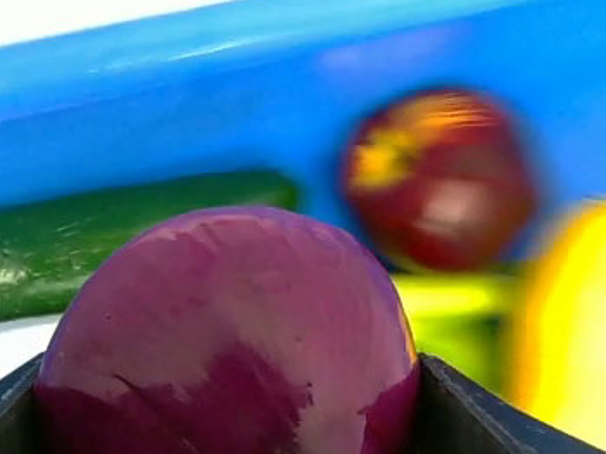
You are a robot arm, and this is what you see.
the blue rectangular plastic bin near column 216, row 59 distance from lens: 18.5 centimeters.
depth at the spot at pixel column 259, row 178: 27.9 centimeters.
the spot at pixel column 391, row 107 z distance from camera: 26.9 centimeters.
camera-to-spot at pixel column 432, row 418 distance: 13.0 centimeters.
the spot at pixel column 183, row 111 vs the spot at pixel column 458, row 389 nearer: The spot at pixel column 458, row 389.
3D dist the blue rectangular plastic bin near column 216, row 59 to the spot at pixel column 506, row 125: 13.6 centimeters.
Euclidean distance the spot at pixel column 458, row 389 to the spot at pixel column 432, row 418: 1.1 centimeters.
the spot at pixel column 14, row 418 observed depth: 10.5 centimeters.
